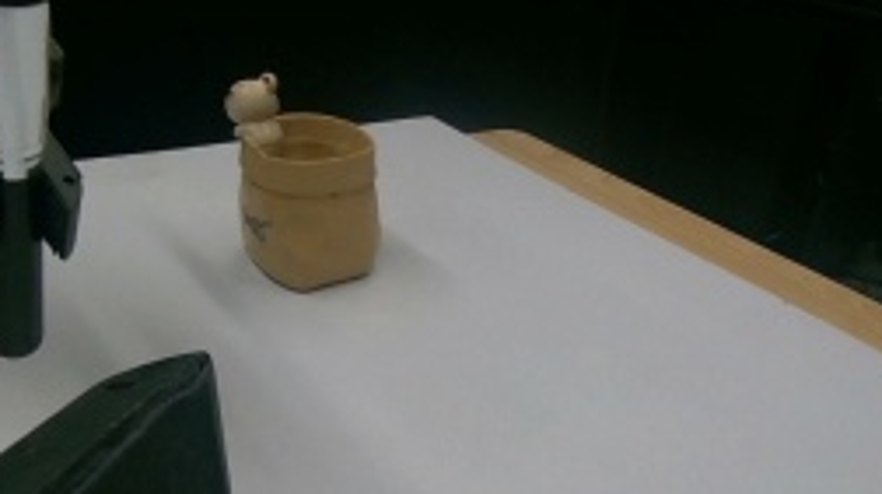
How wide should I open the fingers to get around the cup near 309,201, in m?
0.072 m

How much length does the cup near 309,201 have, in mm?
101 mm

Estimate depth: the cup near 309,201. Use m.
0.397 m

